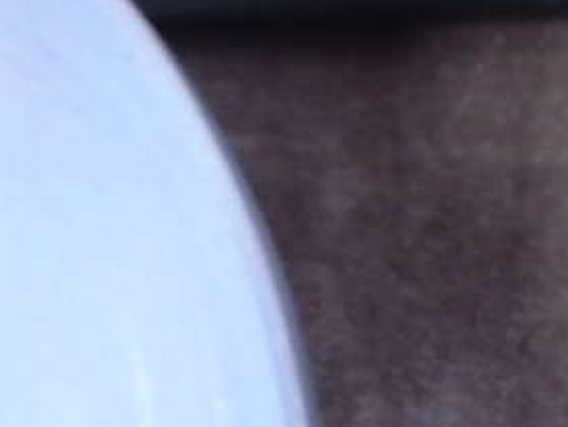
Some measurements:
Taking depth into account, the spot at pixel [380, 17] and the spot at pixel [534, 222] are 0.050 metres apart.
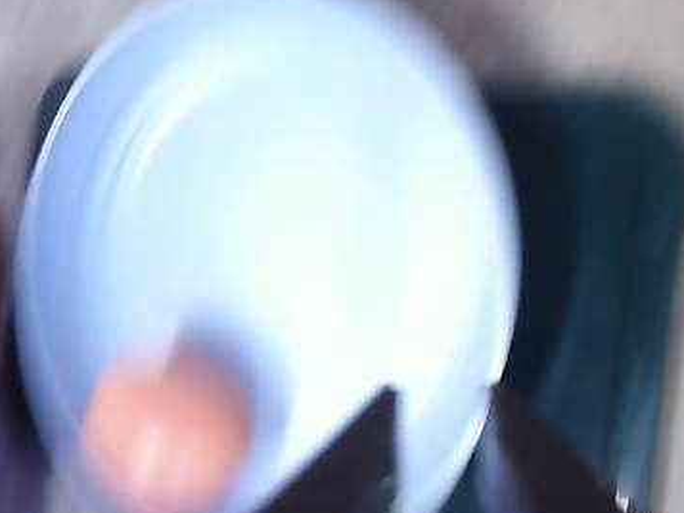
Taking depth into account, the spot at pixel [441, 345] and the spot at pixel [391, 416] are 0.153 metres apart.
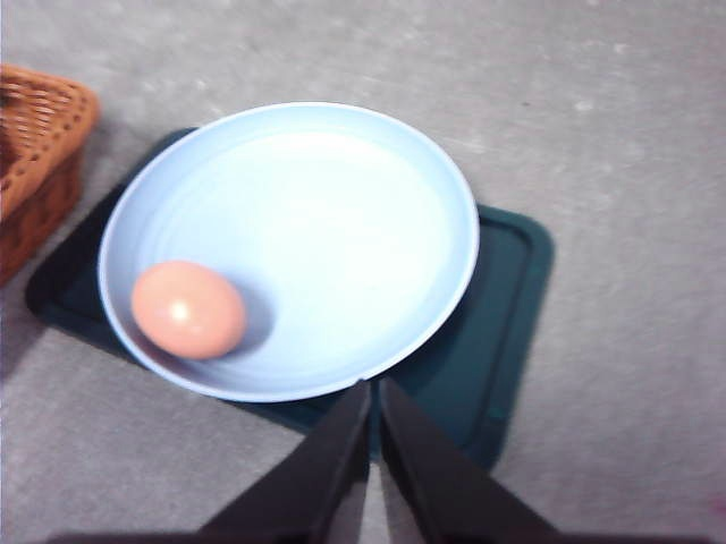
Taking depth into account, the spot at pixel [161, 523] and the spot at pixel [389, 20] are 0.402 metres apart.
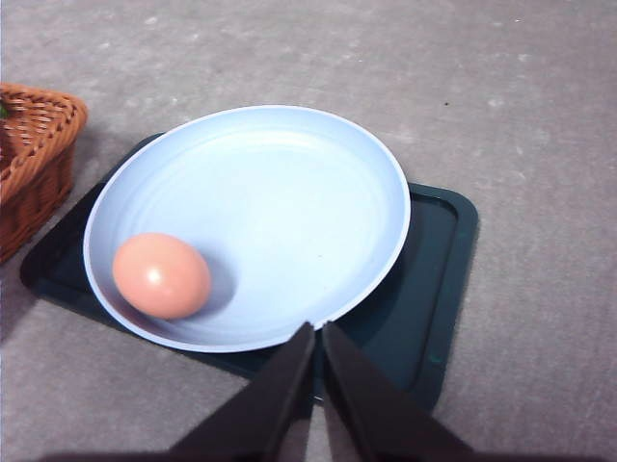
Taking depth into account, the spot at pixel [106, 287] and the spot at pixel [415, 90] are 0.295 metres apart.
